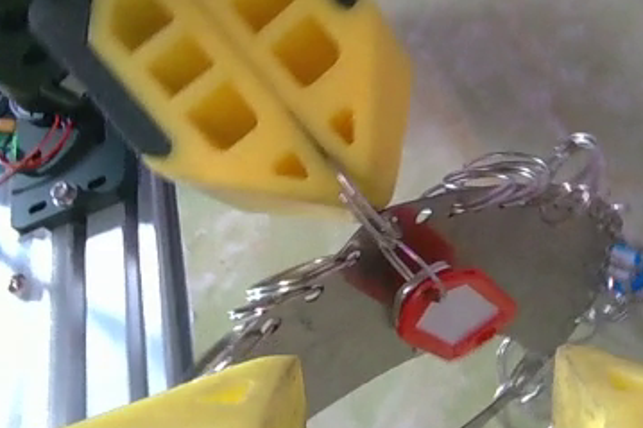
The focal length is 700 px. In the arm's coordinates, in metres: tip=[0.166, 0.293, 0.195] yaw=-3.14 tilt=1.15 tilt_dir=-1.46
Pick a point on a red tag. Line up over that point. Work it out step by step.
Red tag: at (450, 312)
Where the gripper would land: below the picture
Gap right in the picture: about -0.004 m
Gap up in the picture: about 0.028 m
Picture right, in the arm's axes = (cos(yaw), sin(yaw)) = (cos(-3.14), sin(-3.14)) = (-1.000, -0.002)
Picture up, in the arm's axes = (-sin(yaw), cos(yaw)) = (0.002, -1.000)
Move = gap right * picture right + gap up * picture up = -0.004 * (-1.000, -0.002) + 0.028 * (0.002, -1.000) = (0.004, -0.028) m
Goal = tip + move = (0.166, 0.293) + (0.004, -0.028) = (0.170, 0.265) m
Length of the move = sqrt(0.004^2 + (-0.028)^2) = 0.028 m
Lined up to begin with (within 0.02 m)? 0.028 >= 0.02, so no
